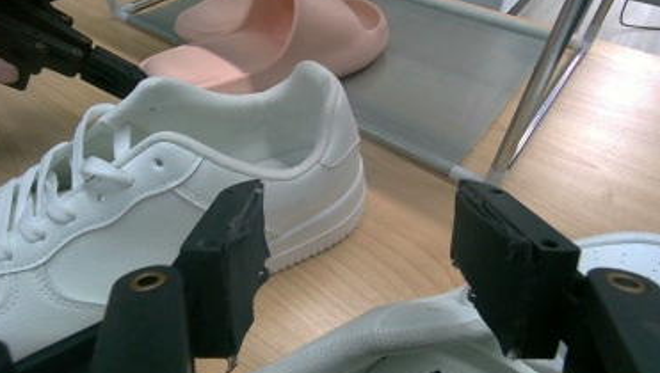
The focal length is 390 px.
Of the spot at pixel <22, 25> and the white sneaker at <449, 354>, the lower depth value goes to the white sneaker at <449, 354>.
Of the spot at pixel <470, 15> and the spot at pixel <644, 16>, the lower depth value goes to the spot at pixel <470, 15>.
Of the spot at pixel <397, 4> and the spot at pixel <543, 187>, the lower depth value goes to the spot at pixel <543, 187>.
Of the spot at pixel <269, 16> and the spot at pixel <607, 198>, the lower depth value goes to the spot at pixel <607, 198>.
